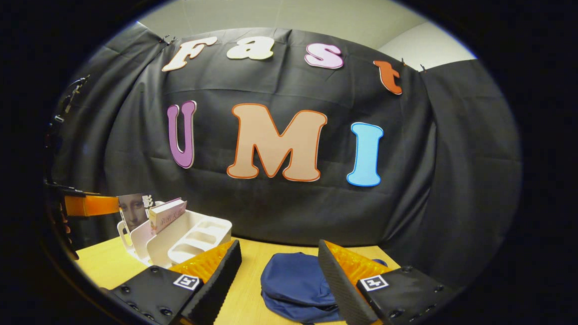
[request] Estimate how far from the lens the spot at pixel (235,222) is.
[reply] 62.8 cm or so.
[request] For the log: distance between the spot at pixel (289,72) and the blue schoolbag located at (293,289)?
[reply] Just about 88.1 cm.
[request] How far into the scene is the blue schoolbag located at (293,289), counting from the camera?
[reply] The depth is 27.1 cm.
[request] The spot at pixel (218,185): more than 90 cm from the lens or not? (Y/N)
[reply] N.
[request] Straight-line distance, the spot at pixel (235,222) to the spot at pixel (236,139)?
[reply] Around 39.9 cm.
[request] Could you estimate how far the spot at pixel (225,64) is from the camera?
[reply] 59.6 cm or so.
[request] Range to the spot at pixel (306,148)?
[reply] The spot at pixel (306,148) sits about 60.8 cm away.
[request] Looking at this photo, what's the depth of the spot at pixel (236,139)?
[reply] 60.1 cm, roughly.
